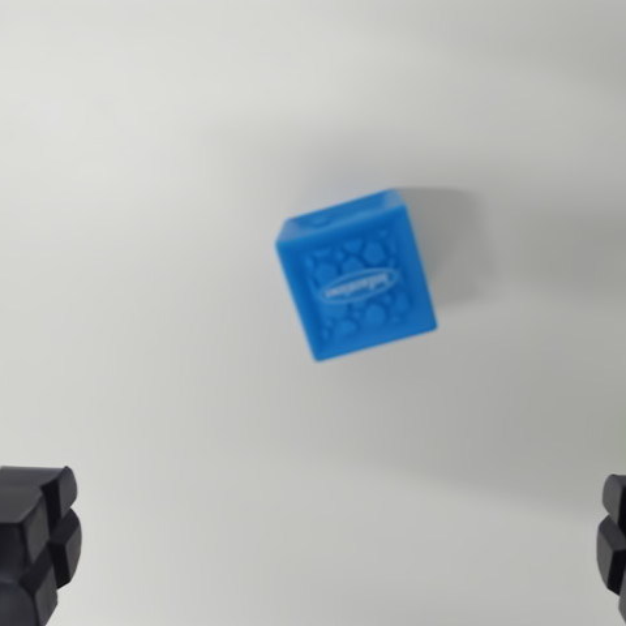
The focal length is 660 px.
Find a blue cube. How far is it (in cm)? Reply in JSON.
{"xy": [350, 260], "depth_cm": 26.2}
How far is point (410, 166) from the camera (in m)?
0.300
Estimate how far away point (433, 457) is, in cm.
34.4
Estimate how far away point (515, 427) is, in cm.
33.9
